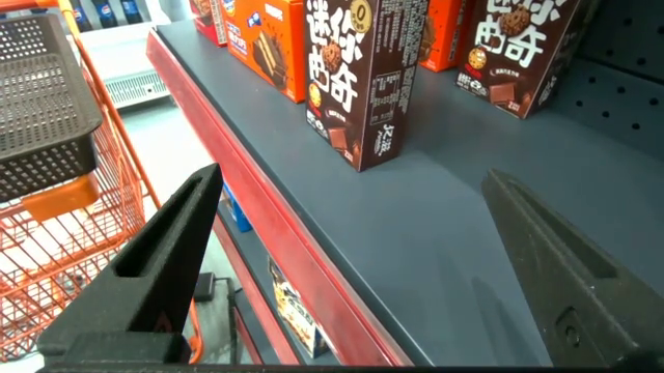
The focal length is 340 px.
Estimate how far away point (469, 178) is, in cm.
29.7
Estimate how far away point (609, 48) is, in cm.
31.9
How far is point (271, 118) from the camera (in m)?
0.359
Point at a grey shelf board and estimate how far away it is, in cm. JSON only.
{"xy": [416, 238], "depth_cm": 25.0}
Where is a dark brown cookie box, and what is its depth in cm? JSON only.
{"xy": [357, 77], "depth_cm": 26.5}
